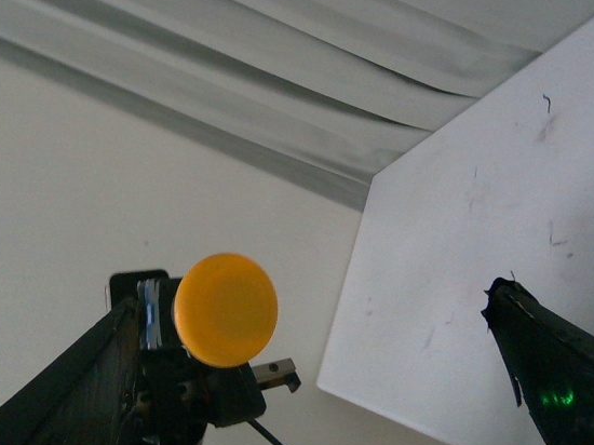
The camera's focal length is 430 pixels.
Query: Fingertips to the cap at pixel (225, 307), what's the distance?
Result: 5 centimeters
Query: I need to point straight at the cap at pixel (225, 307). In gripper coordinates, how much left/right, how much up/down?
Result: left by 2 centimeters, down by 3 centimeters
